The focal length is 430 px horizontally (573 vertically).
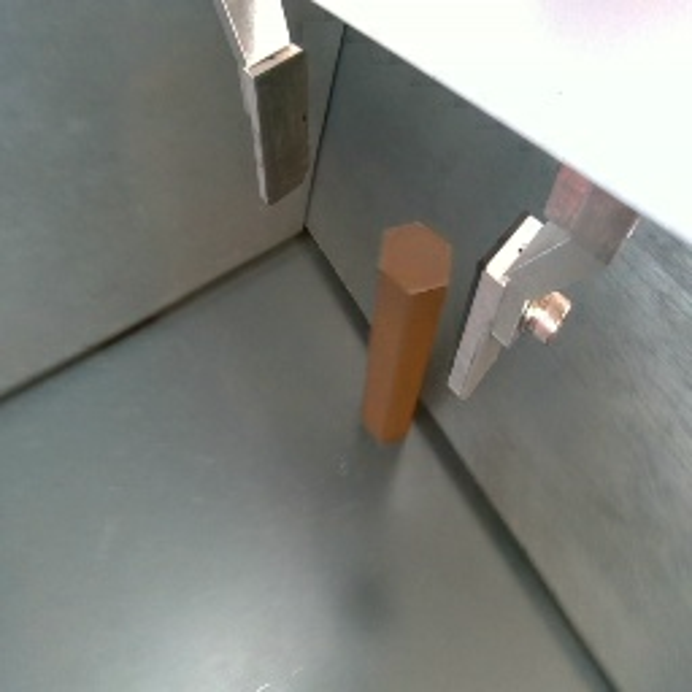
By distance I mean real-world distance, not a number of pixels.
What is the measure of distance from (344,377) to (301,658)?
4.81 inches

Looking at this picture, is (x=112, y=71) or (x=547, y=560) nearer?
(x=547, y=560)

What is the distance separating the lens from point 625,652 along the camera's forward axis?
0.189 meters

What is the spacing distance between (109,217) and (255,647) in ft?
0.673

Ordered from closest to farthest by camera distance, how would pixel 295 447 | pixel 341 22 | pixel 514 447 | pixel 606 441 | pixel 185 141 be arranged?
pixel 606 441, pixel 514 447, pixel 295 447, pixel 185 141, pixel 341 22

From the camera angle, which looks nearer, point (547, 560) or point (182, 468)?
point (547, 560)

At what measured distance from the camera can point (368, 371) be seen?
225 millimetres

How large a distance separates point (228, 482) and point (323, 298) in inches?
4.55

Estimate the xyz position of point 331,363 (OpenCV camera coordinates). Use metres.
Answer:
(-0.004, 0.007, 0.275)

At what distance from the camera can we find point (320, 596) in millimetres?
212

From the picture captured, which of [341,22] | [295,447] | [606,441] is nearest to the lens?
[606,441]

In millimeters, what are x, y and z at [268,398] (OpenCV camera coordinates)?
(-42, 23, 261)

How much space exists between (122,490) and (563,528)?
230 mm

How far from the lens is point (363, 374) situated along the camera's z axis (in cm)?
27.3

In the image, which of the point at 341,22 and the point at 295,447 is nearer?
the point at 295,447

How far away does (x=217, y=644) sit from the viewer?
20.0 cm

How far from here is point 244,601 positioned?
209 mm

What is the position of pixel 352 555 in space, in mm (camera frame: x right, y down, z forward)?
(8, 81, 222)

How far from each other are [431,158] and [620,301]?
4.85 inches

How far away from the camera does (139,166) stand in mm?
264

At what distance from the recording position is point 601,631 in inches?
7.64

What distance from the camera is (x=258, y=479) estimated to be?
0.779 feet
